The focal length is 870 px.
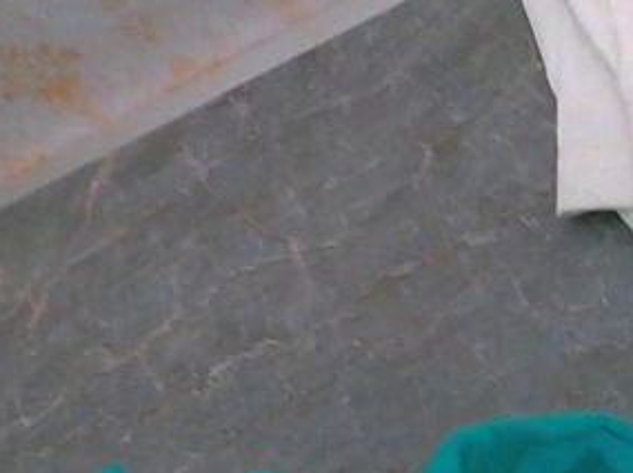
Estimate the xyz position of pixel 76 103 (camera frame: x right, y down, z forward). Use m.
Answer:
(-0.140, -0.077, 0.502)

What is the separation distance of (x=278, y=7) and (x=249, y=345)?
186 millimetres

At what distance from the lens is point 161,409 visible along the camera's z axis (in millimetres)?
372

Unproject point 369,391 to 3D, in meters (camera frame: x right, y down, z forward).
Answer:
(0.019, 0.057, 0.316)

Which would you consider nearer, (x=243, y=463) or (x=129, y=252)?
(x=243, y=463)

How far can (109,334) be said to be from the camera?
1.354 feet

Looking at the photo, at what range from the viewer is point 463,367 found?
0.983 ft

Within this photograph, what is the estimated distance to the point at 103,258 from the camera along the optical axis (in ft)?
1.44

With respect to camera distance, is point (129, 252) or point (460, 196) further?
point (129, 252)

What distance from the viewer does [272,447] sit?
0.33m

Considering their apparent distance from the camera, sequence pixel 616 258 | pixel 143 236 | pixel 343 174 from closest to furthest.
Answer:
pixel 616 258 → pixel 343 174 → pixel 143 236

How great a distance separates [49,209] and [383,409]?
26.0 centimetres

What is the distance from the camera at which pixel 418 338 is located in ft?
1.03

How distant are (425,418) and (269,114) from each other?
0.18 m

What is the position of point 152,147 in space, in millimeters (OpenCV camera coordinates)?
(-86, -46, 455)

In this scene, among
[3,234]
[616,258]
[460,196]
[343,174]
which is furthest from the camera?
[3,234]

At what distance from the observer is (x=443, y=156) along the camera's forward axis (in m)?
0.34

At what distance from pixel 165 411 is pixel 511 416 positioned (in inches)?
6.16

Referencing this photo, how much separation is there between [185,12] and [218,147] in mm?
79

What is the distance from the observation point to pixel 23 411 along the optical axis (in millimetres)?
424

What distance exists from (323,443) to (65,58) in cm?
27.1

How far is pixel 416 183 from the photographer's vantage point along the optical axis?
346 mm

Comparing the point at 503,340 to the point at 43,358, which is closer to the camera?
the point at 503,340
